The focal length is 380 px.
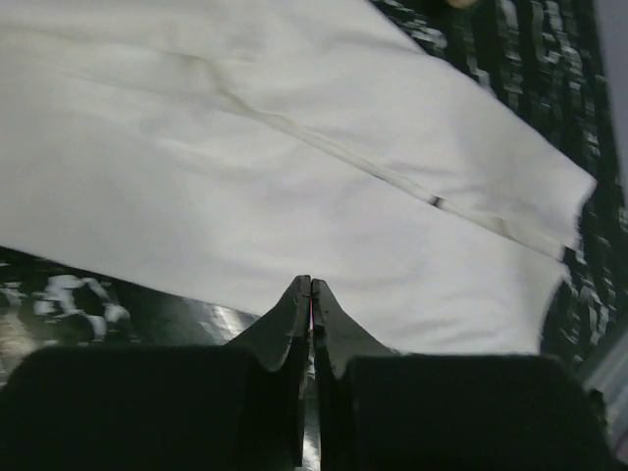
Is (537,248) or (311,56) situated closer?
(311,56)

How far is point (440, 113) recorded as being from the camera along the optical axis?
12.45 inches

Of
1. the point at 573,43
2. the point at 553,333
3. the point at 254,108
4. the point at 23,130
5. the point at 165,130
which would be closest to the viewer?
the point at 23,130

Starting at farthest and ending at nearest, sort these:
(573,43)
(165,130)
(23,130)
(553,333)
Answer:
(553,333) → (573,43) → (165,130) → (23,130)

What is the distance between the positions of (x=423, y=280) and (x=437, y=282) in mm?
17

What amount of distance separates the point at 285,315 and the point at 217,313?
15.4 cm

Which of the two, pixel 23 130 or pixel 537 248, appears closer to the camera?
pixel 23 130

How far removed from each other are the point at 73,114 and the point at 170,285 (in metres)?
0.106

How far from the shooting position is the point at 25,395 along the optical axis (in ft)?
0.100

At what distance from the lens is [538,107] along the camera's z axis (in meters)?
0.381

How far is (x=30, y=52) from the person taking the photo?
18.2 cm

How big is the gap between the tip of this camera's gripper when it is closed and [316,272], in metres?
0.125

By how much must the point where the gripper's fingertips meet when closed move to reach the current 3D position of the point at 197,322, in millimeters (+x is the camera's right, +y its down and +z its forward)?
(-72, 33, 90)

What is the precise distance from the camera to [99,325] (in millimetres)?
214

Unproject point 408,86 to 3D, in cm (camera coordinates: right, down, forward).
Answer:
(7.3, -12.0, 29.9)

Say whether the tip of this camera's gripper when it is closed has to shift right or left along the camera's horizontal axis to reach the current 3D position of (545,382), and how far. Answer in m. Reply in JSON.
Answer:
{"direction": "right", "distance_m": 0.021}

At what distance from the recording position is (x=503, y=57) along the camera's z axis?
0.350 meters

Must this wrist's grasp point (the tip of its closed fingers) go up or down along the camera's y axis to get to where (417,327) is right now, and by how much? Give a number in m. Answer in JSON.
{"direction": "down", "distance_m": 0.057}

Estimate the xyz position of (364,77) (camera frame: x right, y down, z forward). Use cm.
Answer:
(3.6, -11.9, 28.0)

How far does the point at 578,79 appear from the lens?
1.343 feet

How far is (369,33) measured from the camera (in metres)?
0.279

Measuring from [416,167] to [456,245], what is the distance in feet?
0.277

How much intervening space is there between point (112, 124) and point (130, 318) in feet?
0.360

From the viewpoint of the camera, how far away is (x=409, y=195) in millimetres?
311

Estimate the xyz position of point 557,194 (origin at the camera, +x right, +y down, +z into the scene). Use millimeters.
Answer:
(263, -48, 411)

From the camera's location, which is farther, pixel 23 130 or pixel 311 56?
pixel 311 56

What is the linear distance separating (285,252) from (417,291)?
0.425ft
